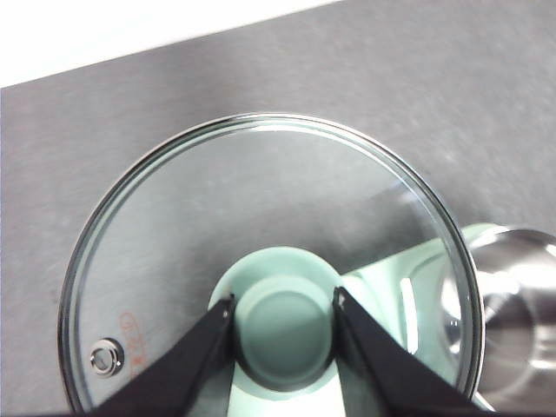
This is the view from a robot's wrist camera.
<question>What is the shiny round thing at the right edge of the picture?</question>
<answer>A shiny metal object, possibly a bowl</answer>
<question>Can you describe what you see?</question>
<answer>A clear glass lid with a green knob is between my dark gripper fingers, above a dark grey surface with a pale green object and a shiny metal object on the right.</answer>
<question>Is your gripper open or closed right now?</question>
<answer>It looks mostly closed, with its dark fingers on either side of a round green knob.</answer>
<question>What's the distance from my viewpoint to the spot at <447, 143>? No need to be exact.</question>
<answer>Roughly 52 cm.</answer>
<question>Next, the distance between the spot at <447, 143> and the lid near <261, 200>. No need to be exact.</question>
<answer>Around 26 cm.</answer>
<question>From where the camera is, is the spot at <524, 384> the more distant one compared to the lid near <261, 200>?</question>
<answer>No.</answer>
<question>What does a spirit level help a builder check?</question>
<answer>It helps check whether a surface is perfectly horizontal or vertical.</answer>
